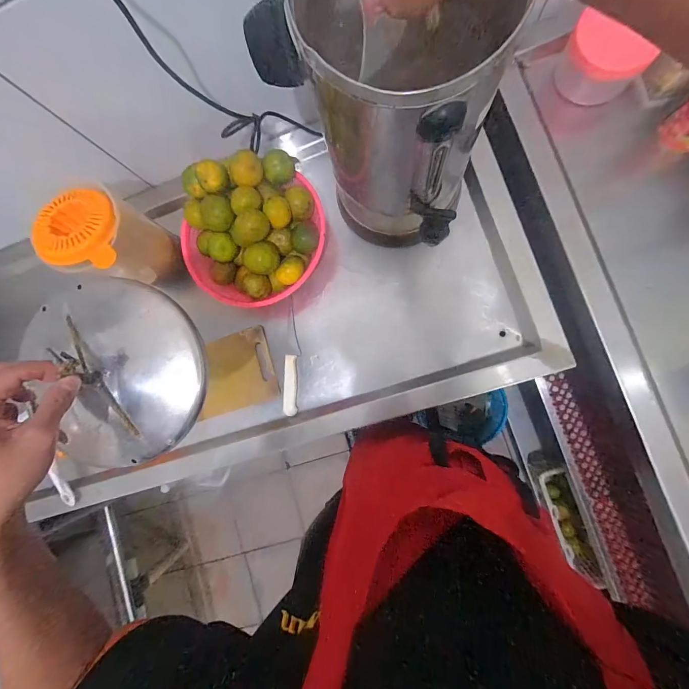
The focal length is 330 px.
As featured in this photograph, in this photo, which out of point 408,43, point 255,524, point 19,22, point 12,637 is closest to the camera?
point 408,43

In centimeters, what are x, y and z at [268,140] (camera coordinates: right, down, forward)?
(-16.0, -42.4, 67.4)

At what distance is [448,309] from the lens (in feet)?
2.14

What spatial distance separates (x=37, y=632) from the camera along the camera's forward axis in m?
0.89

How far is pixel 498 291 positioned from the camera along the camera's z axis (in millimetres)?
623

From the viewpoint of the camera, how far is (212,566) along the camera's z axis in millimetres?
1463

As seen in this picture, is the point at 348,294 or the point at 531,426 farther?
the point at 531,426

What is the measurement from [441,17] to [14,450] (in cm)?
52.6

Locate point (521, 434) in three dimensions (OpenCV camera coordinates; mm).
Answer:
(625, 319, 1225)

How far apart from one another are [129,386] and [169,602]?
148.3 centimetres

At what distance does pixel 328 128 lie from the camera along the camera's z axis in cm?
41.3

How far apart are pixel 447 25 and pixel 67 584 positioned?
145.0 centimetres

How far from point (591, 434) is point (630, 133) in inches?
25.73

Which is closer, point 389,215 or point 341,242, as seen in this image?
point 389,215

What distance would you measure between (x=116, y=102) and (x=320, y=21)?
458 millimetres

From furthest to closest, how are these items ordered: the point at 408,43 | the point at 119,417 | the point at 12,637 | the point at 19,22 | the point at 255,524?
the point at 255,524 > the point at 12,637 > the point at 19,22 > the point at 119,417 > the point at 408,43

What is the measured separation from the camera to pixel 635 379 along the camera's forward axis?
55.6 centimetres

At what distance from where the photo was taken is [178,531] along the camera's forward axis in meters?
1.49

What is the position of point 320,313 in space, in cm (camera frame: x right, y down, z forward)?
(-4.9, -6.3, 66.6)

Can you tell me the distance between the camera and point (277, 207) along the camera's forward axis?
0.55 m

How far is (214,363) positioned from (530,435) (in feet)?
3.61

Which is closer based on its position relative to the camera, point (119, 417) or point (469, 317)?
point (119, 417)

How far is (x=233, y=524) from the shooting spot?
4.988 feet
